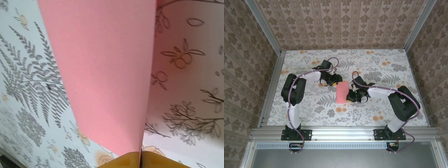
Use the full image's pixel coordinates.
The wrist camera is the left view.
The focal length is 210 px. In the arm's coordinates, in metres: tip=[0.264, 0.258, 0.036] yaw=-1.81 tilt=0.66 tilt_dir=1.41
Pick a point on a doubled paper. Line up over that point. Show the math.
Doubled paper: pixel (99, 46)
Spot straight below the gripper: (168, 130)
Gap right in the image: about -0.040 m
Gap up in the image: about 0.042 m
Image right, in the arm's axes = (cos(yaw), sin(yaw)) = (cos(-1.81), sin(-1.81)) = (-0.237, -0.972)
Image up, in the arm's axes = (-sin(yaw), cos(yaw)) = (0.972, -0.237)
Move = gap right * image right + gap up * image up = -0.040 * (-0.237, -0.972) + 0.042 * (0.972, -0.237) = (0.050, 0.029) m
Target = tip + move = (0.264, 0.258) + (0.050, 0.029) = (0.314, 0.287) m
Length of the move = sqrt(0.050^2 + 0.029^2) = 0.058 m
Already lined up (within 0.02 m)? 0.058 >= 0.02, so no
